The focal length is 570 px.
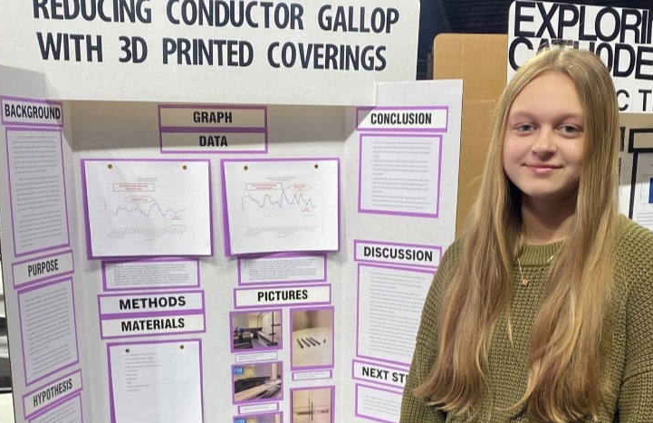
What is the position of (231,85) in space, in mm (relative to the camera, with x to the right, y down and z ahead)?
(-218, -288, 1310)

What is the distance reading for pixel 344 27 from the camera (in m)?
1.37

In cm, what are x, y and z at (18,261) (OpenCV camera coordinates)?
(-63, 10, 115)

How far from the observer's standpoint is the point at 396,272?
1.44m

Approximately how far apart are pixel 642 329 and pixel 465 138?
658 millimetres

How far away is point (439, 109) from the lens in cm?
133

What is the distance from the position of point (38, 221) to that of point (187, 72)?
0.46 metres

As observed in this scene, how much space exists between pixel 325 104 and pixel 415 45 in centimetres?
28

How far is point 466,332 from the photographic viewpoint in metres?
0.97

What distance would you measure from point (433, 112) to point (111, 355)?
99cm

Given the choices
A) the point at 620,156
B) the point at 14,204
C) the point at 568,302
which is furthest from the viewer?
the point at 620,156

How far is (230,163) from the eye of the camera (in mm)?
1419

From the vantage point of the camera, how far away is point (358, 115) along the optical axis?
1.44 m

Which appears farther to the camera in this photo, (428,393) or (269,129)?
(269,129)

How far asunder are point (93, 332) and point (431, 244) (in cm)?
86

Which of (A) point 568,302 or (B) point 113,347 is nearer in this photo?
(A) point 568,302

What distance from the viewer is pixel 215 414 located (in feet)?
4.87

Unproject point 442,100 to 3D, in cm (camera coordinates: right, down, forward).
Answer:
(27, -26, 132)

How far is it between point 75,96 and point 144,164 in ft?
0.71

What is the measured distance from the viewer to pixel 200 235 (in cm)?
141

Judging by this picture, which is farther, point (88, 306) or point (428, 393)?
point (88, 306)

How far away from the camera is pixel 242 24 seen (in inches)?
51.3

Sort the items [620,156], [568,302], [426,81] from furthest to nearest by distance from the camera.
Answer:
[620,156], [426,81], [568,302]
